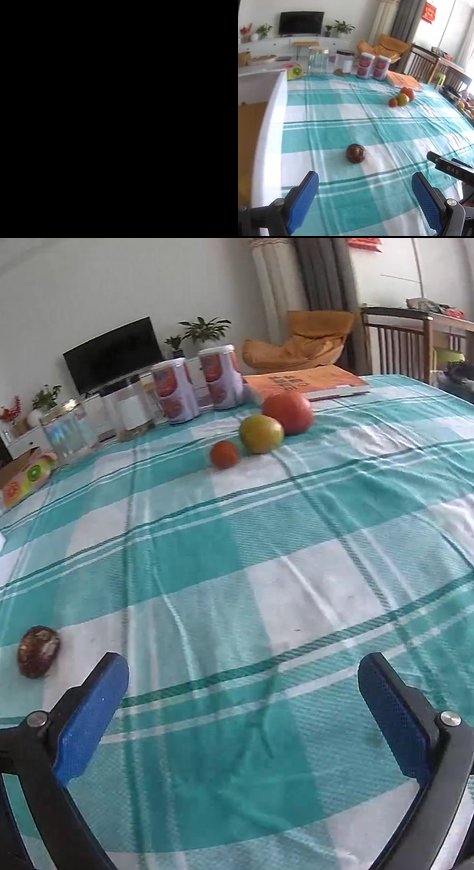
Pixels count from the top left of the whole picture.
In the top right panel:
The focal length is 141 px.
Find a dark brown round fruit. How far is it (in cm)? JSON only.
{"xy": [356, 153], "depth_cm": 28.4}
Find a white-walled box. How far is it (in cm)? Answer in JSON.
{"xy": [268, 126], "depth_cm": 17.5}
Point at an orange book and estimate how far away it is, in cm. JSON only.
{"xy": [404, 80], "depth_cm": 69.3}
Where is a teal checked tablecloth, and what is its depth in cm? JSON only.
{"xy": [389, 126], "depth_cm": 41.1}
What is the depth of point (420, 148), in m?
0.374
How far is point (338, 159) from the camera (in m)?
0.288
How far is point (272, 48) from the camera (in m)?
1.852
